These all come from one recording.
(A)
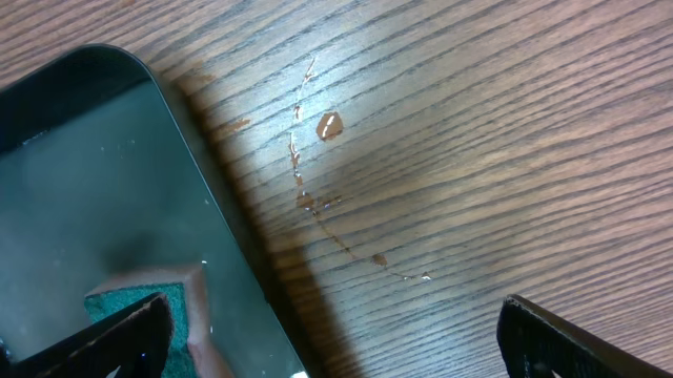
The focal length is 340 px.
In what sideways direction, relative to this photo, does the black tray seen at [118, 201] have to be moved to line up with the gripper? right
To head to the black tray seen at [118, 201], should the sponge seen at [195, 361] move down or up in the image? up
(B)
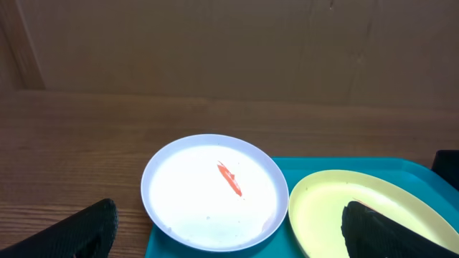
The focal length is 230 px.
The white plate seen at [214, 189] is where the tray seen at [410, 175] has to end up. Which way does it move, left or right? left
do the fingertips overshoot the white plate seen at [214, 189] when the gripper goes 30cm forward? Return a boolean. true
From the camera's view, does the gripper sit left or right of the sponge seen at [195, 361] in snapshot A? right
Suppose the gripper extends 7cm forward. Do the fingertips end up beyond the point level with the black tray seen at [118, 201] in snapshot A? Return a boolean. false
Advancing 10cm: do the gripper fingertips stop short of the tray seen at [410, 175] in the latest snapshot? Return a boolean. true
